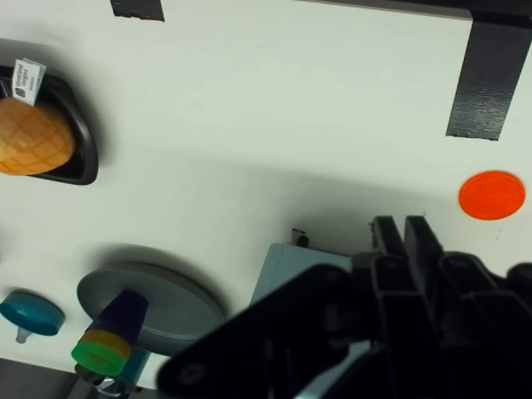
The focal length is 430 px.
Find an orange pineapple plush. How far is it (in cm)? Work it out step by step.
Pixel: (28, 137)
Edges: (20, 175), (35, 106)
Span in the image = √((35 - 20)² + (175 - 106)²) = 71 px
Physical span ≈ 7.6 cm
Distance = focal length × physical span / span in the image = 430 × 7.6 / 71 = 46.0 cm
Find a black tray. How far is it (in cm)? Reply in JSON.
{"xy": [89, 160], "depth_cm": 49.1}
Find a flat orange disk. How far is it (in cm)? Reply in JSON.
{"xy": [491, 196], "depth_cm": 46.2}
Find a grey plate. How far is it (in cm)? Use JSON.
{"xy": [165, 306], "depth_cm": 71.6}
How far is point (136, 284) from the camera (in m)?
0.692
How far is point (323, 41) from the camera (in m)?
0.382
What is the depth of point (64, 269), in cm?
71.5
